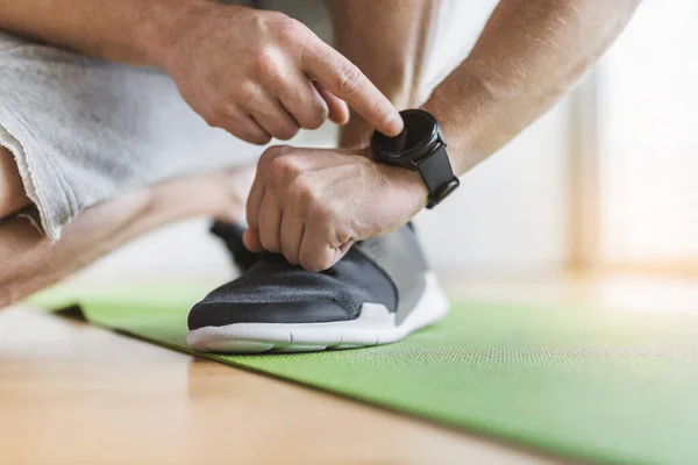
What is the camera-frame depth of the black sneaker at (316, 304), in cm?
75.2
